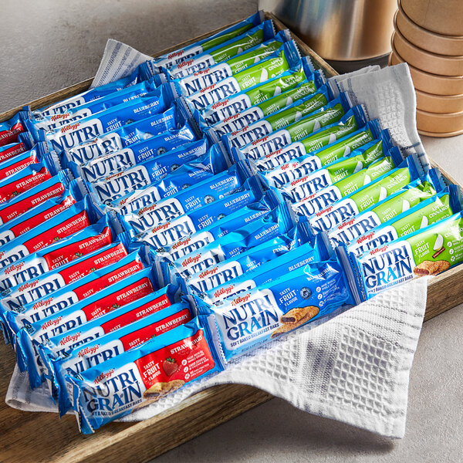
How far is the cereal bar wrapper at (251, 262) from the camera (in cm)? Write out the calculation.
Edge pixels: (187, 289), (317, 234)
Physical span ~ 14.8 cm
Span in the image = sqrt((317 - 187)**2 + (289 - 234)**2) = 141 px
Focal length ~ 1160 px
Distance from the camera = focal length * physical span / span in the image = 1160 * 14.8 / 141 = 121.8 cm
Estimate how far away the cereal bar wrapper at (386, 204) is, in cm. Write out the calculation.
Edge pixels: (330, 242), (441, 177)
Physical span ~ 13.9 cm
Span in the image = sqrt((441 - 330)**2 + (242 - 177)**2) = 129 px
Distance from the camera = focal length * physical span / span in the image = 1160 * 13.9 / 129 = 125.0 cm
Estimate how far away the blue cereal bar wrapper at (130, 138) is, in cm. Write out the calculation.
Edge pixels: (62, 161), (183, 114)
Physical span ~ 15.0 cm
Span in the image = sqrt((183 - 62)**2 + (161 - 114)**2) = 130 px
Distance from the camera = focal length * physical span / span in the image = 1160 * 15.0 / 130 = 133.8 cm
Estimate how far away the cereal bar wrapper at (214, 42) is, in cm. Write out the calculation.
Edge pixels: (154, 67), (264, 17)
Physical span ~ 15.0 cm
Span in the image = sqrt((264 - 154)**2 + (67 - 17)**2) = 121 px
Distance from the camera = focal length * physical span / span in the image = 1160 * 15.0 / 121 = 143.8 cm
